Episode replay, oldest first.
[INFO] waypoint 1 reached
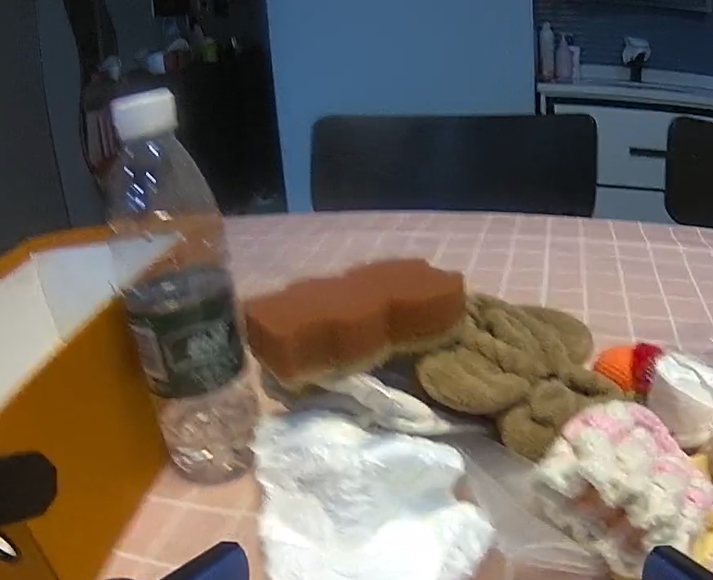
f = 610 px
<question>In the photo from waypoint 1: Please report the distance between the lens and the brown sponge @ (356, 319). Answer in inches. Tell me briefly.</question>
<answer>Roughly 12.0 in from the viewpoint.</answer>
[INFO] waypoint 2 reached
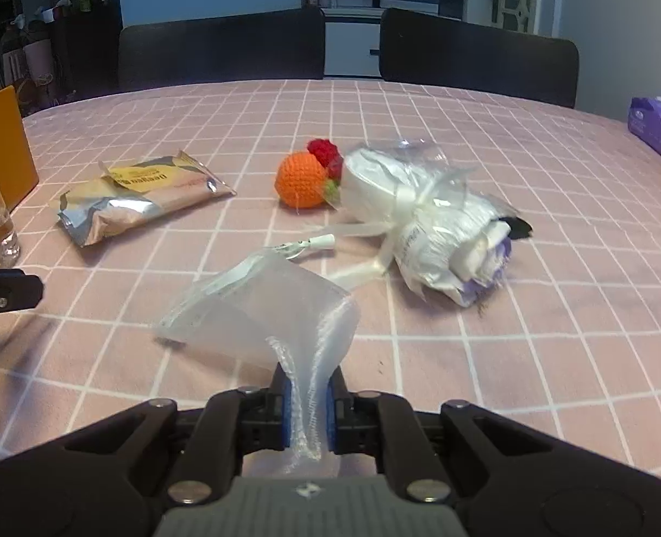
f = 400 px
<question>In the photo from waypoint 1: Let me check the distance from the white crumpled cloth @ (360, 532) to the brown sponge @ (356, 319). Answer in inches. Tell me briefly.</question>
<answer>Close to 4.1 in.</answer>
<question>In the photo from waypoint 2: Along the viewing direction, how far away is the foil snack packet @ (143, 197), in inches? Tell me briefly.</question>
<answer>Roughly 10.7 in from the viewpoint.</answer>
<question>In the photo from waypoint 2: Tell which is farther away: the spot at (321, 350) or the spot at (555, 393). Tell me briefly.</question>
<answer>The spot at (555, 393) is deeper.</answer>
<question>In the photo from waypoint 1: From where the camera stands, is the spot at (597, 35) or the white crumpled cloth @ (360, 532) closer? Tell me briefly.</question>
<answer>The white crumpled cloth @ (360, 532) is in front.</answer>
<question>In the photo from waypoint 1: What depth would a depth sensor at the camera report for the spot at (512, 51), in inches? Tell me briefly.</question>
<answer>It's about 74.4 in away.</answer>
